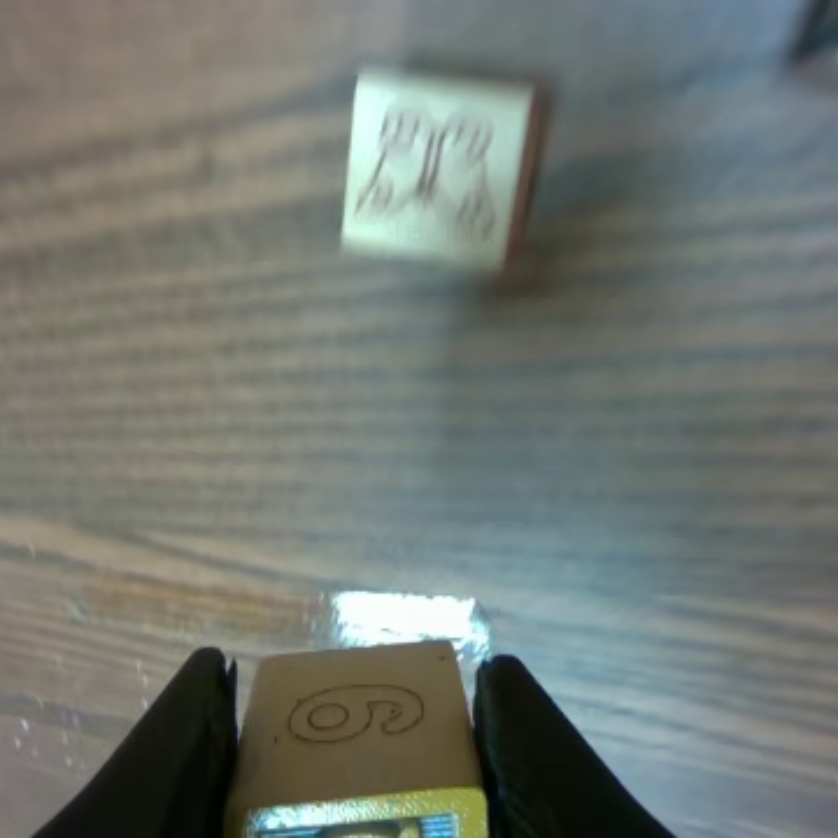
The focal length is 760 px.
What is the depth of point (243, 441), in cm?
19.7
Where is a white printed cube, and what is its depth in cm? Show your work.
Location: (443, 129)
Edge pixels: (431, 257), (448, 77)
Apparent size = √((448 − 431)² + (257 − 77)²) = 181 px
Physical size ≈ 3.0 cm
Depth = focal length × physical size / apparent size = 760 × 3.0 / 181 = 12.6 cm
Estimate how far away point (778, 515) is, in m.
0.168
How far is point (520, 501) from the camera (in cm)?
18.3
